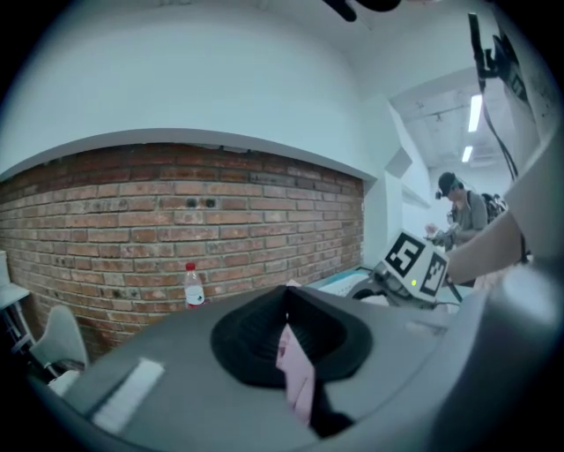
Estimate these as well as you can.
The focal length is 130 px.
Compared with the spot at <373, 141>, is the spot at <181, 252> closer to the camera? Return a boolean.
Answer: True
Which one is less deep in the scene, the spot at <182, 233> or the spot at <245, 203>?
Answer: The spot at <182, 233>
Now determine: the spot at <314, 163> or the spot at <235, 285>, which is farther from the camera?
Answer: The spot at <314, 163>
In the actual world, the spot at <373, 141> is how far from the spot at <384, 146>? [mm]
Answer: 106 millimetres
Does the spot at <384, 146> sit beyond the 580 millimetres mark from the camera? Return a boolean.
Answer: True
